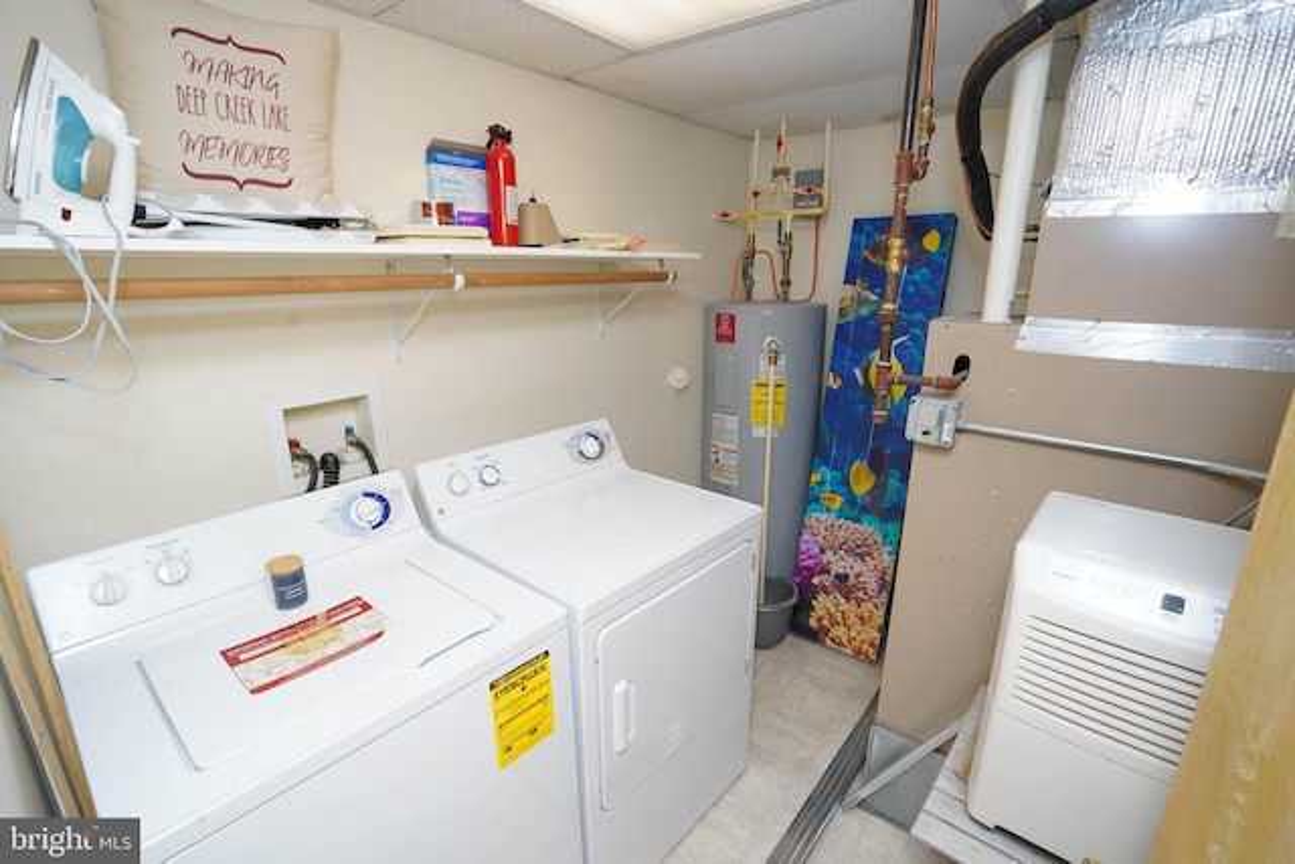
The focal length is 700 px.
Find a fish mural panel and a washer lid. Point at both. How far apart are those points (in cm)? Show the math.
Fish mural panel: pixel (860, 444), depth: about 241.0 cm
Washer lid: pixel (304, 660), depth: about 119.2 cm
Offset in the image plane: about 137.1 cm
Depth offset = 241.0 - 119.2 = 121.8 cm
Distance = sqrt(offset in the image plane^2 + depth offset^2) = sqrt(137.1^2 + 121.8^2) = 183.4 cm
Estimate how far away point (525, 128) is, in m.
1.85
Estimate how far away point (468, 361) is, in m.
1.83
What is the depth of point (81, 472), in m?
1.29
